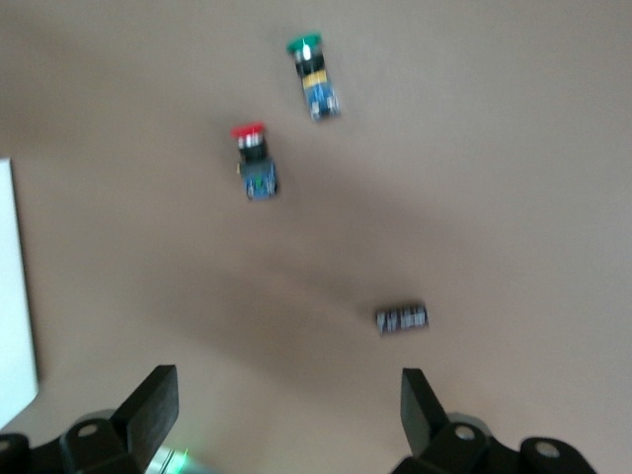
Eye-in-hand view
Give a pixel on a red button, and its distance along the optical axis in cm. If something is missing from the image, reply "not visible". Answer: x=256, y=158, 41 centimeters
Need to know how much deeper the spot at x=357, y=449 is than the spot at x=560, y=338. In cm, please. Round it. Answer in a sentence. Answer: The additional distance from the camera to the spot at x=357, y=449, beyond the spot at x=560, y=338, is 8 centimeters.
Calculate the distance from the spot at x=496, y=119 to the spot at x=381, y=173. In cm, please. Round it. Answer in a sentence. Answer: The distance separating the spot at x=496, y=119 and the spot at x=381, y=173 is roughly 13 centimeters.
